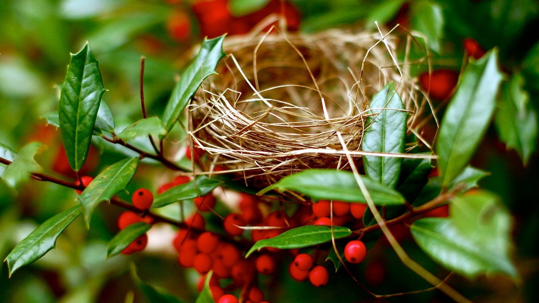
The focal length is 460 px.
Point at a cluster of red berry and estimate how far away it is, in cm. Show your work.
Pixel: (133, 218)
Edges: (130, 253), (142, 188)
Size in pixels = √((142 - 130)² + (253 - 188)²) = 66 px
True size ≈ 3.0 cm
Distance from the camera = focal length · true size / size in pixels = 460 · 3.0 / 66 = 20.9 cm
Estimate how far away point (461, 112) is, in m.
0.16
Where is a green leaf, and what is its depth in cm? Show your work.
Pixel: (336, 186)
Edges: (260, 191), (401, 195)
Size in pixels = √((401 - 260)² + (195 - 191)²) = 141 px
True size ≈ 4.8 cm
Distance from the camera = focal length · true size / size in pixels = 460 · 4.8 / 141 = 15.7 cm
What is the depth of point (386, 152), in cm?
18.1
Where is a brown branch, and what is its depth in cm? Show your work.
Pixel: (414, 211)
Edges: (353, 234), (463, 186)
Size in pixels = √((463 - 353)² + (234 - 186)²) = 120 px
True size ≈ 4.3 cm
Distance from the camera = focal length · true size / size in pixels = 460 · 4.3 / 120 = 16.5 cm
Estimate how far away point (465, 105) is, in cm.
15.5
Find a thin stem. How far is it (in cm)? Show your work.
Pixel: (142, 104)
Edges: (140, 57), (157, 153)
Size in pixels = √((157 - 140)² + (153 - 57)²) = 97 px
True size ≈ 4.1 cm
Distance from the camera = focal length · true size / size in pixels = 460 · 4.1 / 97 = 19.4 cm
